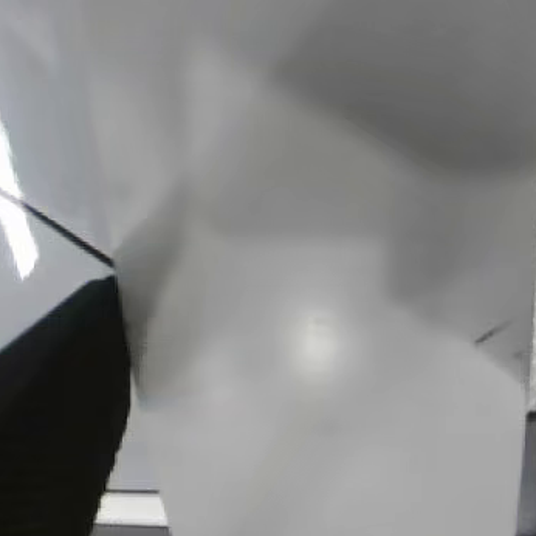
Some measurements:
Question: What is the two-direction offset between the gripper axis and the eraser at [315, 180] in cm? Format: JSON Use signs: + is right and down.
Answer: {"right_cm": -0.4, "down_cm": -3.1}

